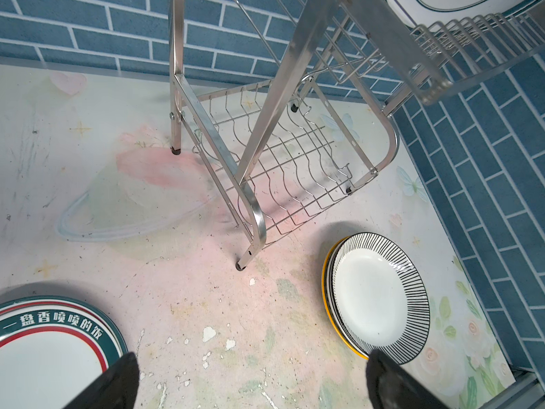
The TCP must translate sideways to align with the yellow-edged plate at (x=323, y=287), by 11.7 cm to the right.
The fingertips would draw even with the yellow-edged plate at (x=323, y=287) after a forward move of 23.2 cm.
